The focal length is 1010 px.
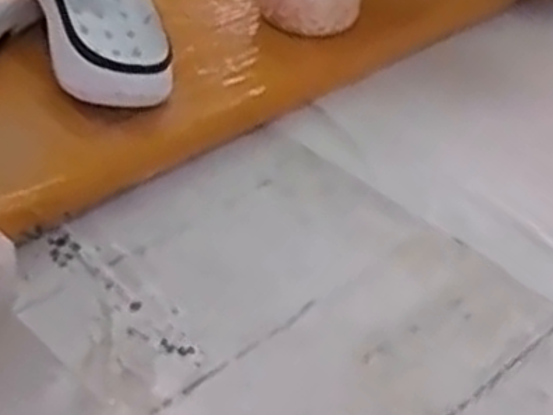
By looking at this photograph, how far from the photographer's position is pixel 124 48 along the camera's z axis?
850 millimetres

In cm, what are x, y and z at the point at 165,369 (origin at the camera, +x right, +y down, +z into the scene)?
(-7.2, 10.6, 67.2)

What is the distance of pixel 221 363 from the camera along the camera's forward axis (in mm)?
682

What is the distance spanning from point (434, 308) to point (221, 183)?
21.0 centimetres

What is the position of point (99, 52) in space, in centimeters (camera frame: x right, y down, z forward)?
(-14.5, -12.8, 83.9)

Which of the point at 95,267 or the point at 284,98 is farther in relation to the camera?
the point at 284,98

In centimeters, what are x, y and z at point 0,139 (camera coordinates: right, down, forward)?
(-21.0, -5.2, 78.3)

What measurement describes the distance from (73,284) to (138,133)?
0.152 metres

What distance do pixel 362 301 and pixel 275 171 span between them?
0.533ft

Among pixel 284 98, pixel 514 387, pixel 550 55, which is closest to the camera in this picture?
pixel 514 387

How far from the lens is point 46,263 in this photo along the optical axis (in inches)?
29.14

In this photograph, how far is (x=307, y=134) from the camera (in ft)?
2.901

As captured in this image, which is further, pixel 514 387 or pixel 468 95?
pixel 468 95

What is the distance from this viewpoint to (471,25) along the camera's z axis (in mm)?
1072

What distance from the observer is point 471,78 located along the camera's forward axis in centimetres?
99.5

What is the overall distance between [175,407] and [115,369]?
0.051 metres

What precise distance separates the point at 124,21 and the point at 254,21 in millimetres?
176

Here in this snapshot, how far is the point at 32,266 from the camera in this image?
73.9cm

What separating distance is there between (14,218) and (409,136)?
0.354 m

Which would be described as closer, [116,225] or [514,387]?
[514,387]

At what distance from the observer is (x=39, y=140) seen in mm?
786

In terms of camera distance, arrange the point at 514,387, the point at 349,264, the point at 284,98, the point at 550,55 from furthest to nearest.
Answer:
the point at 550,55 > the point at 284,98 > the point at 349,264 > the point at 514,387

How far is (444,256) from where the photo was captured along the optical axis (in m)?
0.789
